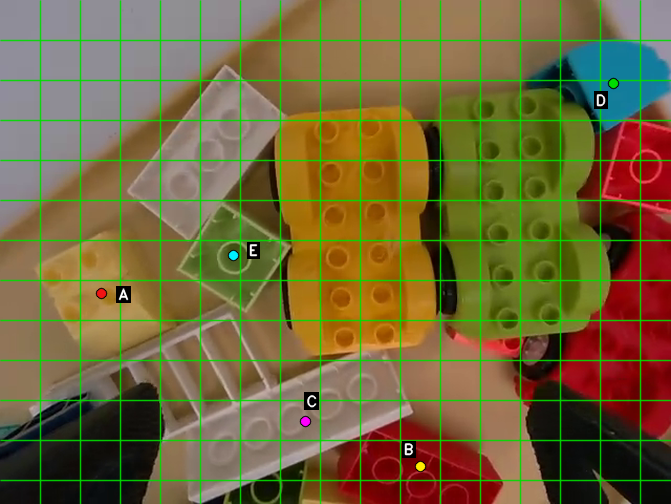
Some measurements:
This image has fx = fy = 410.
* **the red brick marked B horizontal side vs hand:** right
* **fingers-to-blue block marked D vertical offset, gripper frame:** up 6cm
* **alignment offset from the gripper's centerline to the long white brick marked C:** left 2cm; down 7cm
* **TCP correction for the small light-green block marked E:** left 4cm; up 0cm
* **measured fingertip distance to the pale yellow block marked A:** 12cm
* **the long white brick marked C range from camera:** 17cm
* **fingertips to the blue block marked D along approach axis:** 10cm
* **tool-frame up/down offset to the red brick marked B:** down 9cm
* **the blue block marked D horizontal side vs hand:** right
